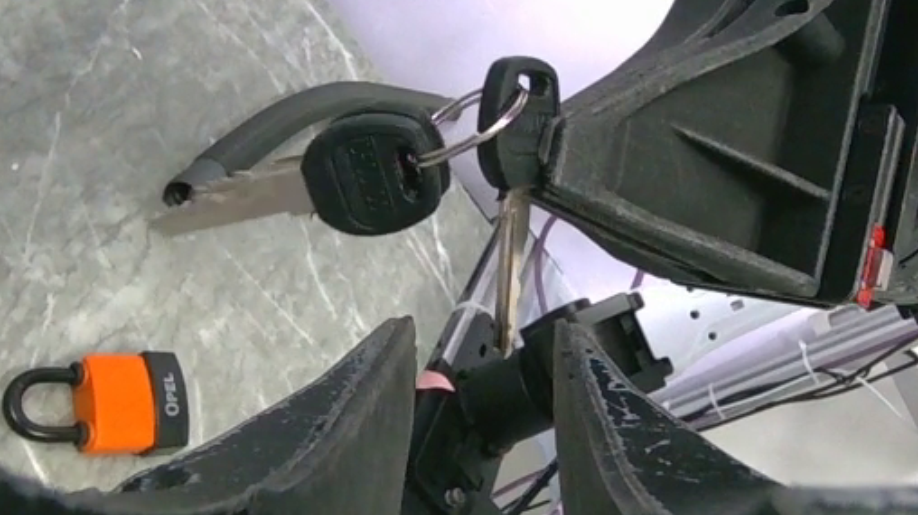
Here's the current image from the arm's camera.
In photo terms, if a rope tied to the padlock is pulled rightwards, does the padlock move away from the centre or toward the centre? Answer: Toward the centre
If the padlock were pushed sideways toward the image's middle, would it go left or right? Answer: Right
